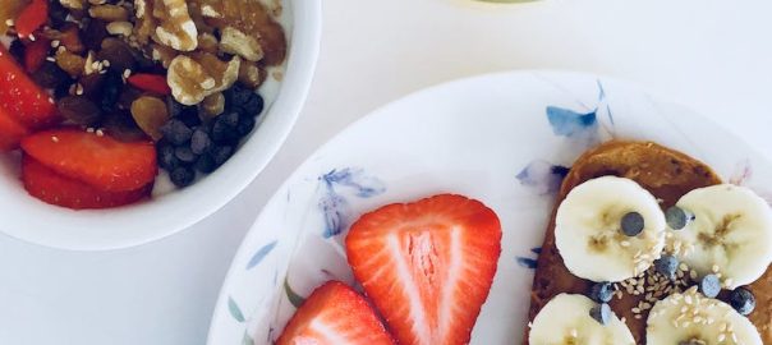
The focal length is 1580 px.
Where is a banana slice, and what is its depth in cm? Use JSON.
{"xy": [605, 233], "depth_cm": 43.4}
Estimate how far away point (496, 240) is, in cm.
43.6
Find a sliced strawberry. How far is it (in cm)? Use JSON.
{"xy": [93, 159], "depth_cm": 40.1}
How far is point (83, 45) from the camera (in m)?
0.41
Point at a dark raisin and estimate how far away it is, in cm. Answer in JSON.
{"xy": [123, 127], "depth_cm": 40.6}
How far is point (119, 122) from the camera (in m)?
0.41
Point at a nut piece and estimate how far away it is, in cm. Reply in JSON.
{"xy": [201, 77], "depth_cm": 39.9}
